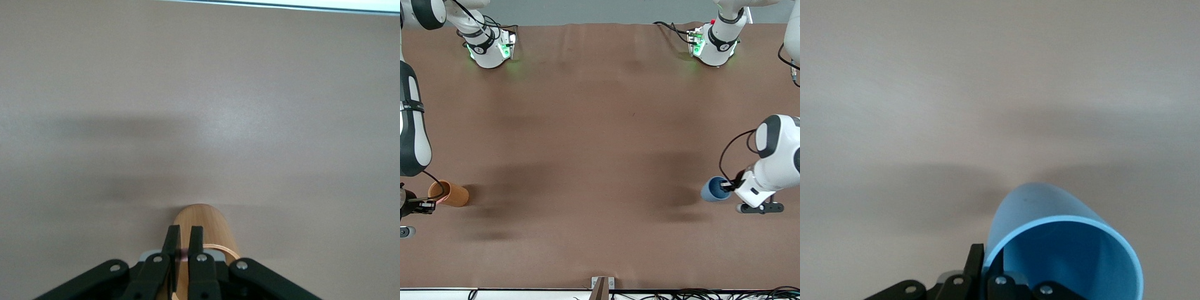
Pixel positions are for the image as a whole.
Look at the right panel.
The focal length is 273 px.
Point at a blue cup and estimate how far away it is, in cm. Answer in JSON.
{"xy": [1071, 268], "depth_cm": 18.7}
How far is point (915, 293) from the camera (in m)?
0.11
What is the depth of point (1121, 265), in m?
0.14
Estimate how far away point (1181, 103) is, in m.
0.28
